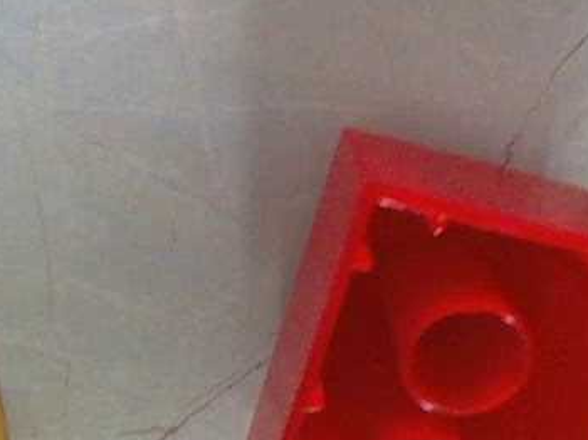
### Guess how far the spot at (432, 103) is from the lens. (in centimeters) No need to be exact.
Approx. 8 centimeters.

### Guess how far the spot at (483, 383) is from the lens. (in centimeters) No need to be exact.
Approx. 7 centimeters.

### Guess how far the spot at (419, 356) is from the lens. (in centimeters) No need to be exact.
Approx. 7 centimeters.

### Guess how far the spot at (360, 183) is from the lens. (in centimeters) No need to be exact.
Approx. 6 centimeters.

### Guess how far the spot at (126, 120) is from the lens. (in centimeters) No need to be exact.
Approx. 8 centimeters.

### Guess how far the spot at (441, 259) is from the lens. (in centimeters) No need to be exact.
Approx. 7 centimeters.

